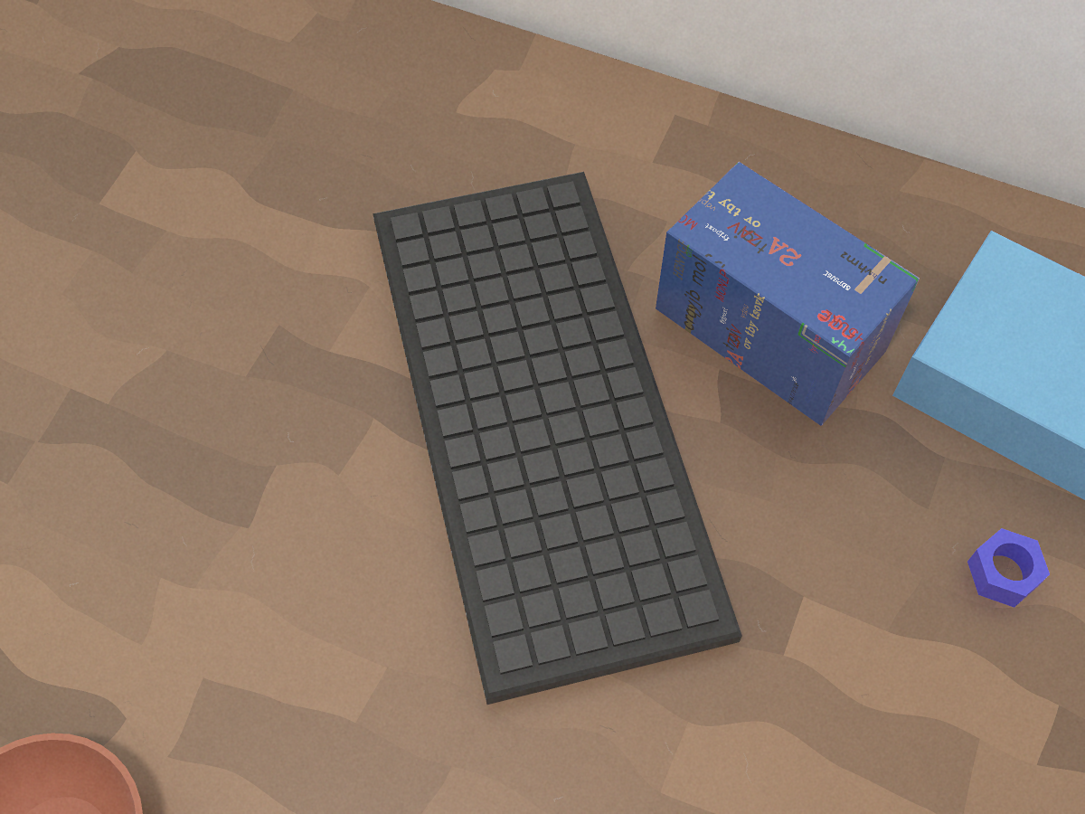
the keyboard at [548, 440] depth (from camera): 67.1 centimeters
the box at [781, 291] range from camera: 64.7 centimeters
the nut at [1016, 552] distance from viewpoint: 64.8 centimeters
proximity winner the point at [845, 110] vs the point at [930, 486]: the point at [930, 486]
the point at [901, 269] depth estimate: 65.3 centimeters
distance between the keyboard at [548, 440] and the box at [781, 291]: 14.4 centimeters
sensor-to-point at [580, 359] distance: 69.5 centimeters
